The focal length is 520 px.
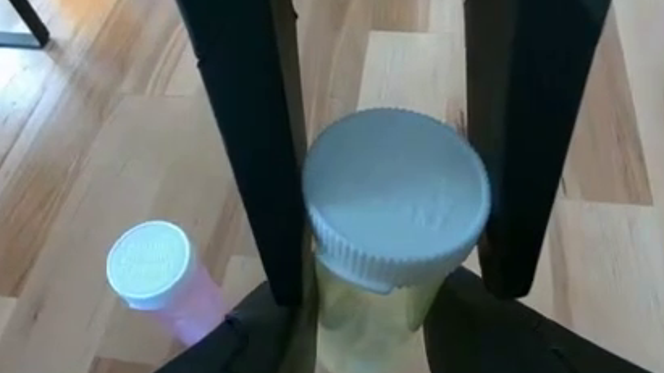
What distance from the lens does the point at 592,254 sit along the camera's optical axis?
20.8 centimetres

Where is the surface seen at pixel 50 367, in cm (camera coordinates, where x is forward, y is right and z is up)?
(20.3, -11.0, -7.1)

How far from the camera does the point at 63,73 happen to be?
0.968ft

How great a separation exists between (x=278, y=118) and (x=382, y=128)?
0.057 feet

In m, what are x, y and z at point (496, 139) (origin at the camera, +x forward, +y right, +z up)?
(0.074, 0.023, 0.007)

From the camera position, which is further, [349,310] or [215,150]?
[215,150]

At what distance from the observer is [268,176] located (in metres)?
0.073

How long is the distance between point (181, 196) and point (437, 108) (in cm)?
12.9

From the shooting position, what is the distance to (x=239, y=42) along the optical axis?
0.066 metres

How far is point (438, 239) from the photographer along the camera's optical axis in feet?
0.221

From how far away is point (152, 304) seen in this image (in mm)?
154

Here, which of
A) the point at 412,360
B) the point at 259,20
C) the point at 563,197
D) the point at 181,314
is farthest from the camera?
the point at 563,197

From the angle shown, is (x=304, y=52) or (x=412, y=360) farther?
(x=304, y=52)

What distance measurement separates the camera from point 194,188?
0.800 ft

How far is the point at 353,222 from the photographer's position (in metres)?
0.069

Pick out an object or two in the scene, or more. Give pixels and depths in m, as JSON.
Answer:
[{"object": "white cap", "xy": [395, 223], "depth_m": 0.069}]

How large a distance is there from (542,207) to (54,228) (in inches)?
8.99

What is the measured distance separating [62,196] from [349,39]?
6.60 inches
